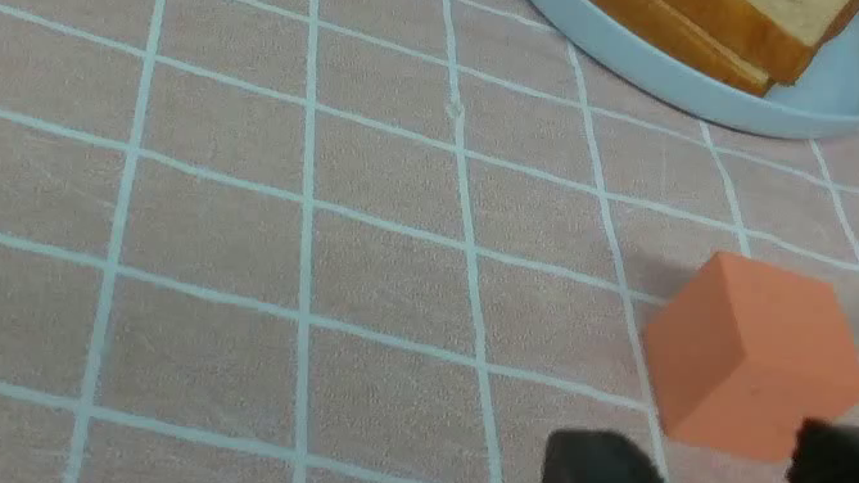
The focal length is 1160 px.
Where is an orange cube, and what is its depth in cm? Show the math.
Pixel: (745, 365)
Edge pixels: (731, 453), (781, 267)
Apparent size = sqrt((781 - 731)^2 + (453 - 267)^2) = 193 px
Real size: about 5.0 cm
Distance = focal length * real size / apparent size = 1160 * 5.0 / 193 = 30.1 cm
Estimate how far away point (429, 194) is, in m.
0.36
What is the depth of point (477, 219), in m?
0.35
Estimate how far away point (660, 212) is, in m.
0.39
